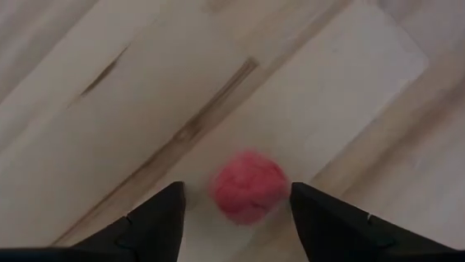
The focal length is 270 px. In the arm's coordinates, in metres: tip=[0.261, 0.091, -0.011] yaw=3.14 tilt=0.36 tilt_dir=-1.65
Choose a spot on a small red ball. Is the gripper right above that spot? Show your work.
Small red ball: pixel (248, 185)
Where the gripper would land: (238, 197)
Error right in the picture ≈ 0.004 m
Error up in the picture ≈ 0.006 m
Picture right, in the arm's axes = (cos(yaw), sin(yaw)) = (cos(3.14), sin(3.14)) = (-1.000, 0.002)
Picture up, in the arm's axes = (-sin(yaw), cos(yaw)) = (-0.002, -1.000)
Move = error right × picture right + error up × picture up = 0.004 × (-1.000, 0.002) + 0.006 × (-0.002, -1.000) = (-0.004, -0.006) m
New position = tip + move = (0.261, 0.091) + (-0.004, -0.006) = (0.257, 0.085) m
Distance to move = √((-0.004)² + (-0.006)²) = 0.007 m
Lined up (within 0.02 m)? 0.007 < 0.02, so yes
